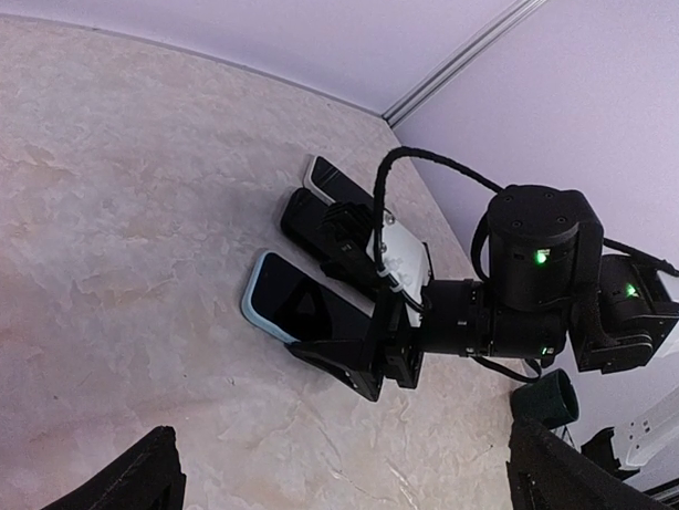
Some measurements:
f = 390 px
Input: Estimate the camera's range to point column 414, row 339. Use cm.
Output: 27.1 cm.
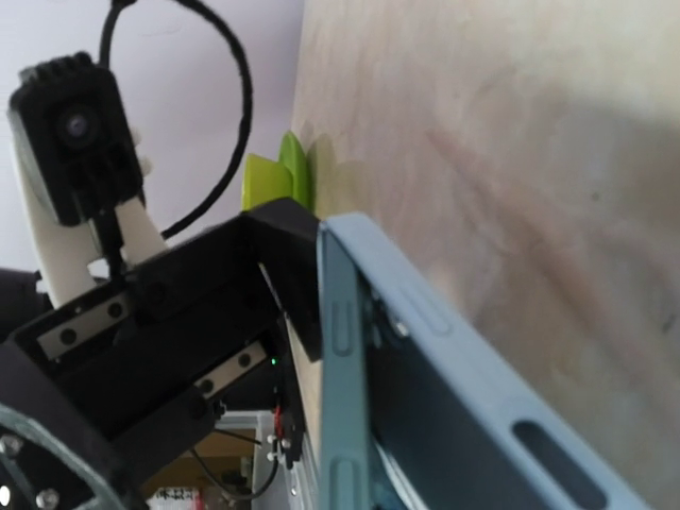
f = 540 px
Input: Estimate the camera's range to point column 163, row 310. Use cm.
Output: 19.3 cm.
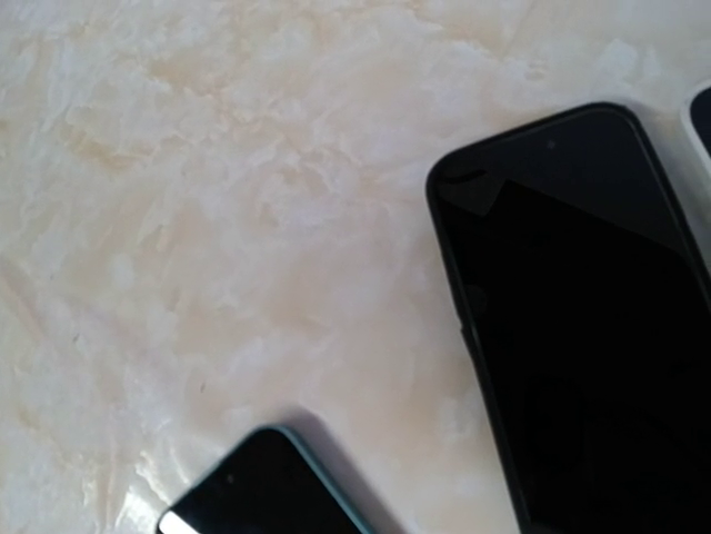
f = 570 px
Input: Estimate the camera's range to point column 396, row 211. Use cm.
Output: 20.3 cm.
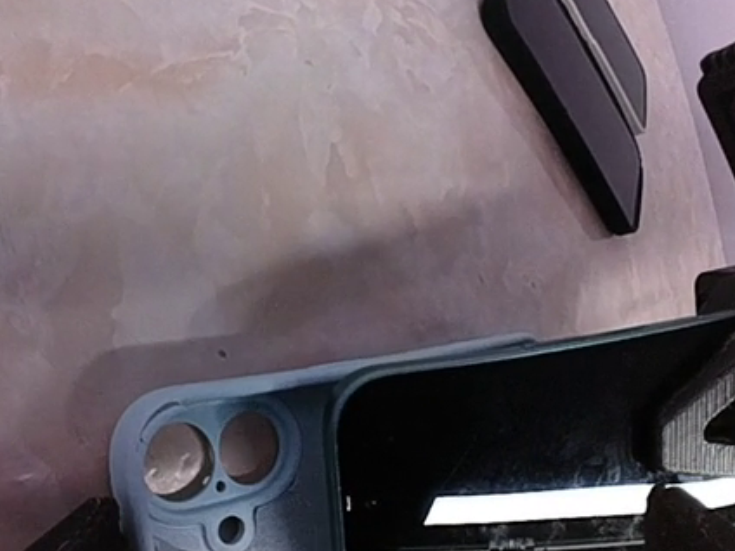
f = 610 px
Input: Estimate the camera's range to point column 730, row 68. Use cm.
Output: 15.9 cm.
